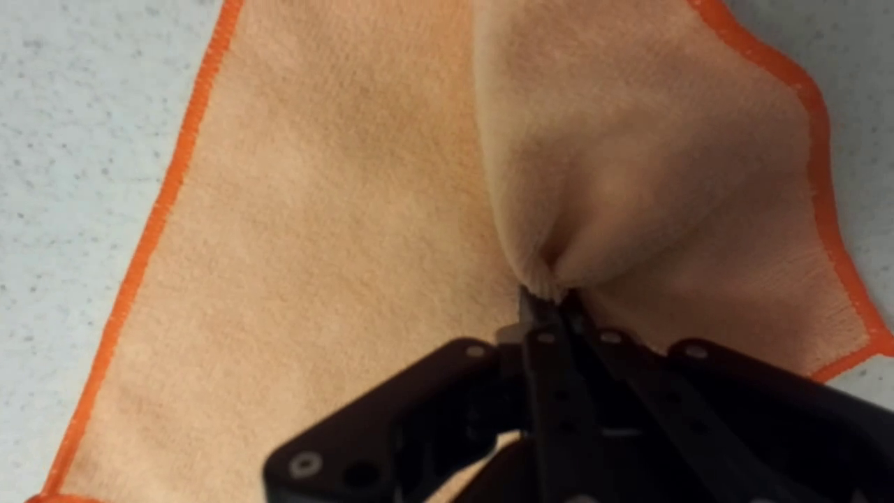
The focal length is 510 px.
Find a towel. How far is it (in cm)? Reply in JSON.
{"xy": [442, 151], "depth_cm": 15.7}
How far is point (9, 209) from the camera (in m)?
0.162
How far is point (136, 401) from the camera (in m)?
0.183
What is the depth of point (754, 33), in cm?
14.7
